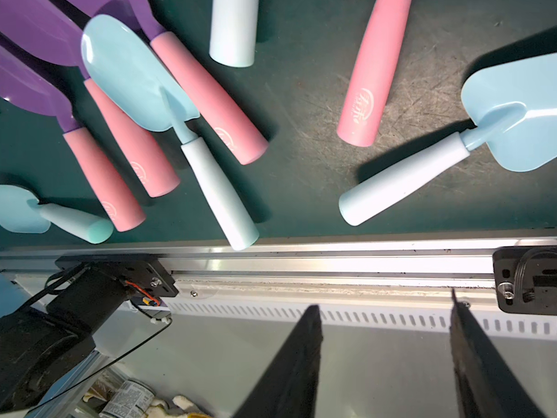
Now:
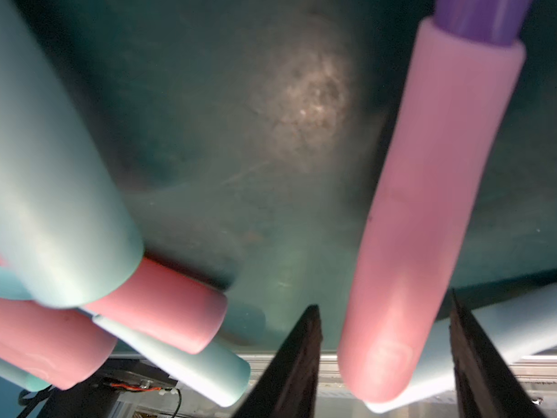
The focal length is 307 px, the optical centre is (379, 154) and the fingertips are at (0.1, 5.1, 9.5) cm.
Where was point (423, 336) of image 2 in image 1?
[380, 105]
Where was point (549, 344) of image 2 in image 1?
[449, 161]
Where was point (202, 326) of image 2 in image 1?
[254, 145]
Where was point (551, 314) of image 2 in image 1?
[451, 143]
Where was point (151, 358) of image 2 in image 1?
[202, 181]
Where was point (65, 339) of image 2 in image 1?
[156, 159]
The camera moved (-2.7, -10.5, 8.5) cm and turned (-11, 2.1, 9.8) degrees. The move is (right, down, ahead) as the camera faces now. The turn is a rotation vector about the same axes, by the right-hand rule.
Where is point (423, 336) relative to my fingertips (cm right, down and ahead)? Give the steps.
Same point in image 1: (380, 105)
Lens distortion: small, but non-square pixels can throw off triangulation
Depth ≈ 7.7 cm
Right of the camera ≈ 1.1 cm
Down from the camera ≈ 4.3 cm
From the fingertips = (right, down, depth) - fingertips = (1.1, 4.3, 7.7) - (0.1, 5.1, 9.5) = (1.0, -0.8, -1.8) cm
Between the fingers? maybe
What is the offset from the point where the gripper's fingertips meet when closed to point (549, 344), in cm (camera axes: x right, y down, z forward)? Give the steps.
Same point in image 1: (449, 161)
Lens distortion: small
Without the rotation = (449, 161) rotated by (11, -2.1, -9.8) degrees = (434, 91)
Shift in y = 91 - 344 = -253 px
Pixels from centre = 91 - 154 = -63 px
Depth = (focal length × move down - pixels from centre × move ahead) / shift = (307 × (-10.5) - (-63) × 8.5) / (-253) = (-3223.5 - (-535.5)) / (-253) = -2688 / (-253) = 10.6 cm
Right of the camera ≈ 5.9 cm
Down from the camera ≈ 6.1 cm
From the fingertips = (right, down, depth) - fingertips = (5.9, 6.1, 10.6) - (0.1, 5.1, 9.5) = (5.8, 1.0, 1.1) cm
Between the fingers? no
